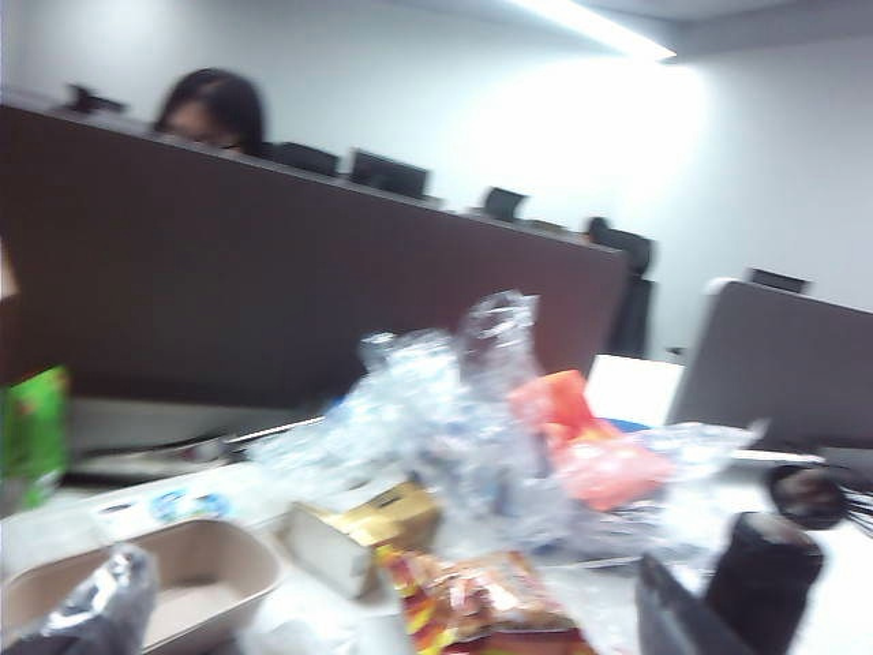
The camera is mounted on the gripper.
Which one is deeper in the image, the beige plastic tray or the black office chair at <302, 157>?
The black office chair
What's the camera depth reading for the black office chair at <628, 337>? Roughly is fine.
316 cm
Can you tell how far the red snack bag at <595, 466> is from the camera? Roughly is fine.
64 cm
